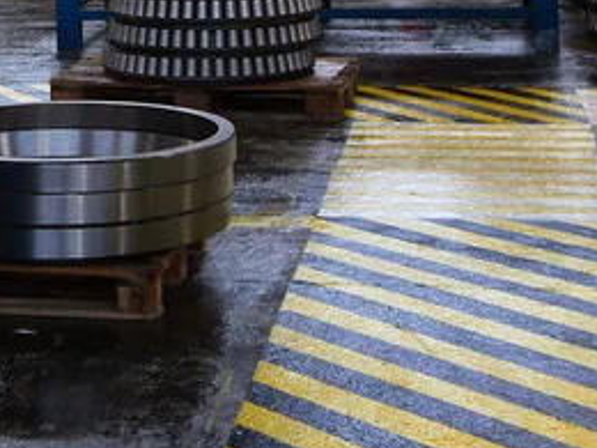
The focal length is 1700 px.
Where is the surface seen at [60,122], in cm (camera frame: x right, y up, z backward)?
(-76, 32, -538)

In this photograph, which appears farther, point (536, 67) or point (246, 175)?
point (536, 67)

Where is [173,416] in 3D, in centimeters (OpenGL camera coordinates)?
(-28, -43, -378)

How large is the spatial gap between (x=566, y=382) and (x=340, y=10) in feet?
21.7

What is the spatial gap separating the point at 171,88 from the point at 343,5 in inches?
165

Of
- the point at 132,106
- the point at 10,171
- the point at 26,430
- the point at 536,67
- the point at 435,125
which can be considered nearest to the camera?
the point at 26,430

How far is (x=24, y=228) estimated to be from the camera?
4.49m

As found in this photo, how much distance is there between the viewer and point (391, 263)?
16.5ft

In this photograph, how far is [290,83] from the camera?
7.39m

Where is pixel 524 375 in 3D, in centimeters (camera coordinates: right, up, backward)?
(53, -36, -404)

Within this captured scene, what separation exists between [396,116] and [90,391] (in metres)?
3.72

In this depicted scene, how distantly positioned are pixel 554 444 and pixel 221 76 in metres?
3.94

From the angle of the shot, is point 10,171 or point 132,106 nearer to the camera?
point 10,171

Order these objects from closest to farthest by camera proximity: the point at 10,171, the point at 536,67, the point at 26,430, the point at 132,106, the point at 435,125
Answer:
the point at 26,430
the point at 10,171
the point at 132,106
the point at 435,125
the point at 536,67

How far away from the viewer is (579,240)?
5.27m

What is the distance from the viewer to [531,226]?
544 cm

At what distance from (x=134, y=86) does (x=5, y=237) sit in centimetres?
300

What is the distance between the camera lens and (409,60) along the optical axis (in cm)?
908

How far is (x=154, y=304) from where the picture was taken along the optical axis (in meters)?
4.49

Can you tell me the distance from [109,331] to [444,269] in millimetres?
1075

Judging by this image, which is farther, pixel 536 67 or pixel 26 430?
pixel 536 67

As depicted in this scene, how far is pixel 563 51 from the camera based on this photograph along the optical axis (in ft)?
30.3

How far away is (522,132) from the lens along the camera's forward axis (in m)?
7.00
